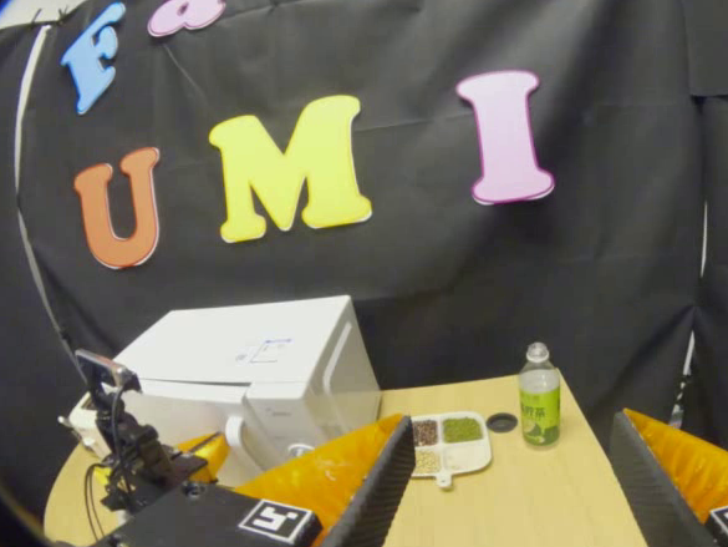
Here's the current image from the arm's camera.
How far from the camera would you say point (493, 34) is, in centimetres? 67.2 centimetres
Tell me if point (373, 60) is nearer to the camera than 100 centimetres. yes
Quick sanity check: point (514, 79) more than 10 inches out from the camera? yes
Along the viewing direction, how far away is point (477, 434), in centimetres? 60.9 centimetres
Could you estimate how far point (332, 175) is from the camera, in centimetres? 83.4 centimetres
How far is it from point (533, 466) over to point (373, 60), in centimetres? 91.9 centimetres
